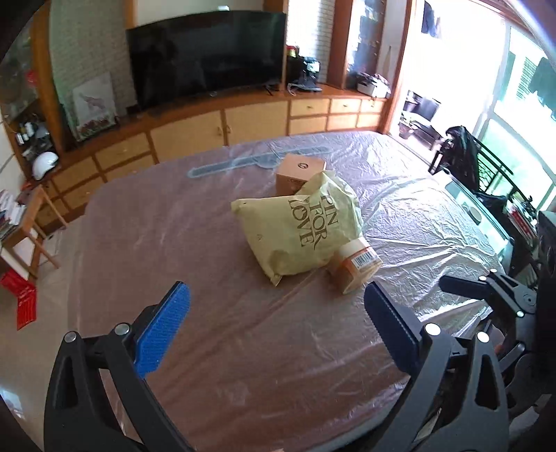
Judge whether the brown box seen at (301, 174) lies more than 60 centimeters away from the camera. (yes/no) No
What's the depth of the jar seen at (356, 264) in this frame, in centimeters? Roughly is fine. About 18 centimeters.
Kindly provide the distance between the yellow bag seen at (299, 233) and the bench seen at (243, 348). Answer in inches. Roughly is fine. It comes to 5 inches.
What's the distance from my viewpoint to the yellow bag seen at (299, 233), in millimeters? 194 millimeters from the camera.
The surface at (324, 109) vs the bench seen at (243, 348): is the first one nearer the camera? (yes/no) No
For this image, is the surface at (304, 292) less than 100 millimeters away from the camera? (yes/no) No
